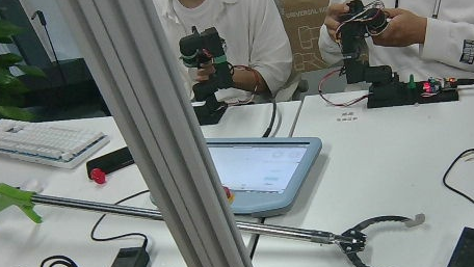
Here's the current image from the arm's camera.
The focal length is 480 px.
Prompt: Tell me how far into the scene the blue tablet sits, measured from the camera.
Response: 891mm

